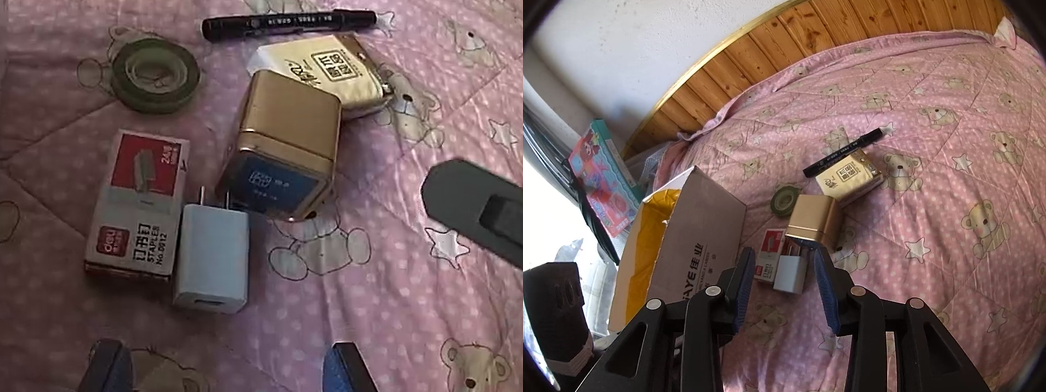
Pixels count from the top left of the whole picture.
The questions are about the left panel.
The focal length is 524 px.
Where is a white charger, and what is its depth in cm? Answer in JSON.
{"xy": [211, 258], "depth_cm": 22.3}
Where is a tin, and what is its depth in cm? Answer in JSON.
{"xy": [286, 141], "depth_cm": 23.0}
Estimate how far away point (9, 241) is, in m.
0.220
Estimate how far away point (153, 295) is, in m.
0.228
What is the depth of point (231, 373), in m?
0.221
